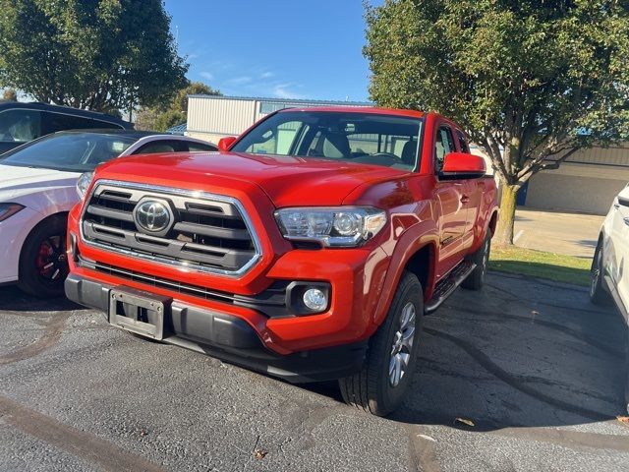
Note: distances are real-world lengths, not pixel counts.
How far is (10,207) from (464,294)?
200 inches

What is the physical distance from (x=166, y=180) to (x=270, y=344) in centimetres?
107

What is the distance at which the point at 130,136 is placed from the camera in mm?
5898

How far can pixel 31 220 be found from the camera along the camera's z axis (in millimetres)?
4438

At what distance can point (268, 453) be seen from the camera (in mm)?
2721

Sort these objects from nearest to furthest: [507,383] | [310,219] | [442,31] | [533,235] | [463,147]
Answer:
1. [310,219]
2. [507,383]
3. [463,147]
4. [442,31]
5. [533,235]

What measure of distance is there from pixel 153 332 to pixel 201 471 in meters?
0.77

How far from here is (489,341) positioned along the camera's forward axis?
16.0ft

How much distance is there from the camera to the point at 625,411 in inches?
146

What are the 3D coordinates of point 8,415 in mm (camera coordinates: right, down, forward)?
(-1690, 990, 2877)

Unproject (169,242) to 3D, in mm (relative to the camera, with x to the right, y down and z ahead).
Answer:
(-791, 35, 2844)

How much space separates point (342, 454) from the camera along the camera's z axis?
278cm

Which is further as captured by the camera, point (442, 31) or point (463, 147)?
point (442, 31)

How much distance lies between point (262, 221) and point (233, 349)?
677 mm

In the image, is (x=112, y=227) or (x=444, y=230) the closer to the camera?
(x=112, y=227)

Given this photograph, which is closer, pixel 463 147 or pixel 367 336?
pixel 367 336

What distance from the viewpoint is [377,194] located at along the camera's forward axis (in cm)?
288

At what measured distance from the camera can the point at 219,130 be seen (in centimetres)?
3086

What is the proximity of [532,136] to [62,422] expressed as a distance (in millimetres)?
11515

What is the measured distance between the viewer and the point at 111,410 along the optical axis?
3.02m

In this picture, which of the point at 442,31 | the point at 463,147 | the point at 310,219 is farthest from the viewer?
the point at 442,31

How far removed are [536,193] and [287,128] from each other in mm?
29051

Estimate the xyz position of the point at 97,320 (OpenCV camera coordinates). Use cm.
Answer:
(-187, 72, 449)
